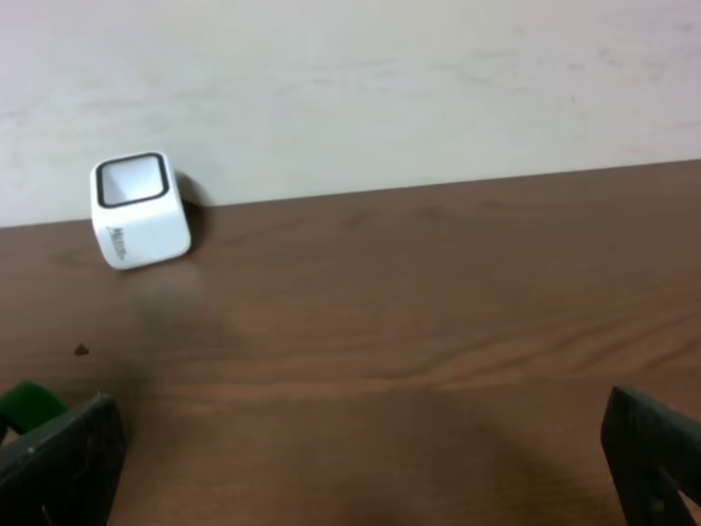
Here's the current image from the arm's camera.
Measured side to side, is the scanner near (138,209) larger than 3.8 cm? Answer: yes
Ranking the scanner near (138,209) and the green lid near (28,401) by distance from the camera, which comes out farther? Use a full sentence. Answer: Between the scanner near (138,209) and the green lid near (28,401), the more distant from the lens is the scanner.
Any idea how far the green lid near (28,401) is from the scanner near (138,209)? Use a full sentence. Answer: The real-world distance between the green lid near (28,401) and the scanner near (138,209) is approximately 25.2 cm.
